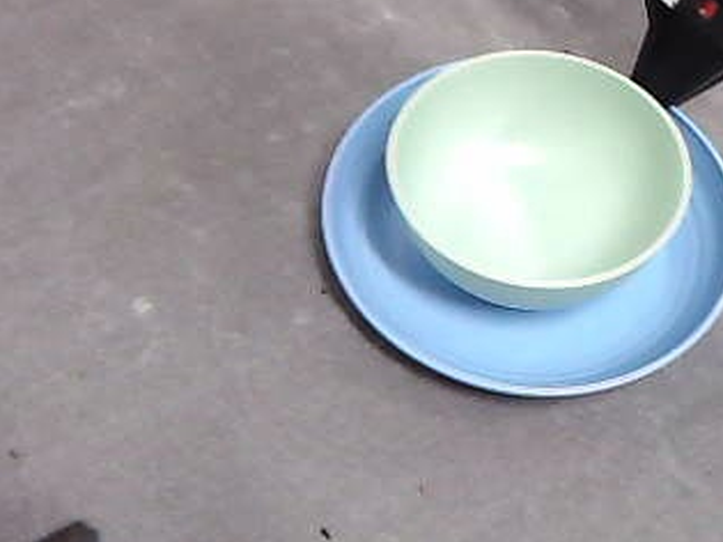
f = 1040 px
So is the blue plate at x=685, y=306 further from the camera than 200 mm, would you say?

Yep

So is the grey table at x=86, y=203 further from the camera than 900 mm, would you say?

Nope

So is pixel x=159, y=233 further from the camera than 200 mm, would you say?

Yep

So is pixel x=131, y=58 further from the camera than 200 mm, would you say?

Yep

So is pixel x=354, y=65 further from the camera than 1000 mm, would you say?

Nope

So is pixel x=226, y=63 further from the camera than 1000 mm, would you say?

Nope

